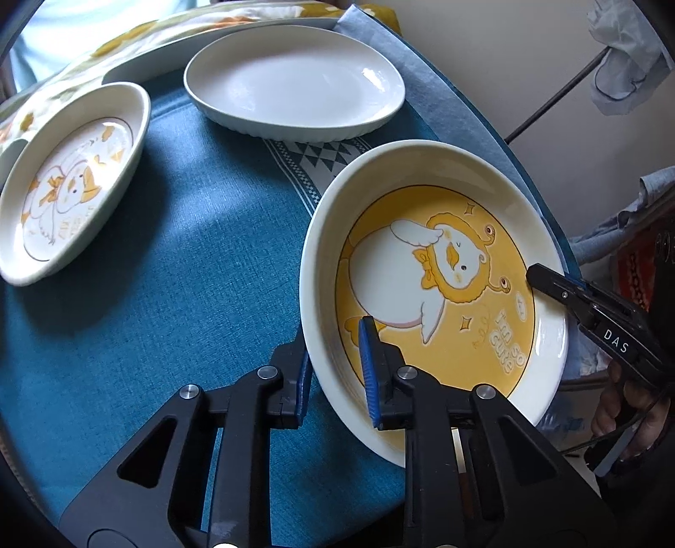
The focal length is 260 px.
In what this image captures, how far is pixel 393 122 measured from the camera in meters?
0.194

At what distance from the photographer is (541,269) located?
0.149m

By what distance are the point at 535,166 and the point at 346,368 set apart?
83.2cm

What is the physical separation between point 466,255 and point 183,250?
0.170 m

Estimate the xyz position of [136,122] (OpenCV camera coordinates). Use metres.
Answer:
(-0.142, -0.095, 0.123)

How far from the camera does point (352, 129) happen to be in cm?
14.8

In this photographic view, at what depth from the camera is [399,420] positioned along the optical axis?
0.211ft

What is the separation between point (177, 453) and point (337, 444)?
0.287ft

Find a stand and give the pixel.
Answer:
(562,92)

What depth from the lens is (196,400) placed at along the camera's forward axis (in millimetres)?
61

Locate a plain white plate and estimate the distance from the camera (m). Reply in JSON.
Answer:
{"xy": [295, 84], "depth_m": 0.187}

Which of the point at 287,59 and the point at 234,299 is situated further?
the point at 287,59

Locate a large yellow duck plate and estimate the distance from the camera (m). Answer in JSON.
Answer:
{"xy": [443, 269], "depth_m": 0.148}

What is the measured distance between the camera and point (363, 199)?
13.9cm

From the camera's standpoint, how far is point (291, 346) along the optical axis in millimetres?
93

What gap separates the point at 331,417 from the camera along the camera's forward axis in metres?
0.110

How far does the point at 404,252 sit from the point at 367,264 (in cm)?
2.5

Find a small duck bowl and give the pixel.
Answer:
(71, 177)

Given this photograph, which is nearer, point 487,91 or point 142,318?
point 142,318

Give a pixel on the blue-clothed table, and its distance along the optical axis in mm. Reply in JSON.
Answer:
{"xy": [168, 261], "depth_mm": 117}

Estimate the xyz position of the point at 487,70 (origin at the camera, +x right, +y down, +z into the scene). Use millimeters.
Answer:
(461, -576, 539)
